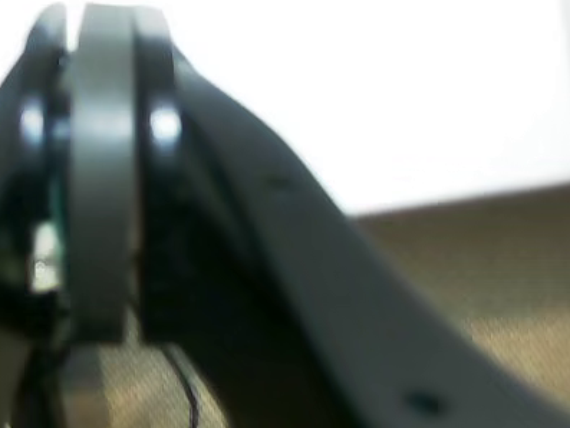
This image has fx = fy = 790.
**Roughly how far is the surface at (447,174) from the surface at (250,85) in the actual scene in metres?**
0.039 metres

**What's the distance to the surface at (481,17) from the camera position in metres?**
0.148 metres

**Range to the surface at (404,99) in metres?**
0.148 metres

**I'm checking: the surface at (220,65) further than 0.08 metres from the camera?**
yes

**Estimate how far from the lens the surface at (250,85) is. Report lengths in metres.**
0.143 metres

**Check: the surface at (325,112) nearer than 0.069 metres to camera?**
no

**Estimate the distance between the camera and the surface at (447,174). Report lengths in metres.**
0.151 metres

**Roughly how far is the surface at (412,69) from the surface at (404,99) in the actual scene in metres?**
0.006 metres

